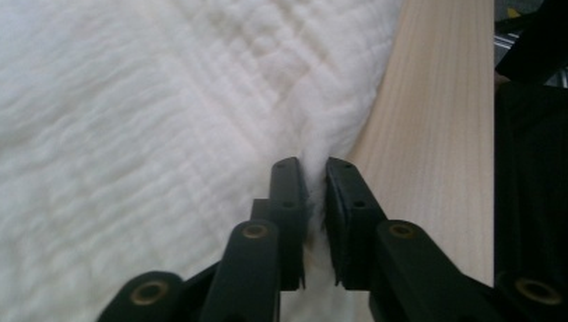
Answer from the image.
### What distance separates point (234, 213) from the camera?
Approximately 12 cm

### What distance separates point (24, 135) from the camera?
Approximately 11 cm

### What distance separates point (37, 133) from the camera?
Approximately 11 cm

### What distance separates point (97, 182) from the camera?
Approximately 11 cm

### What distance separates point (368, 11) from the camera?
Approximately 16 cm

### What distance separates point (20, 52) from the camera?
Approximately 13 cm

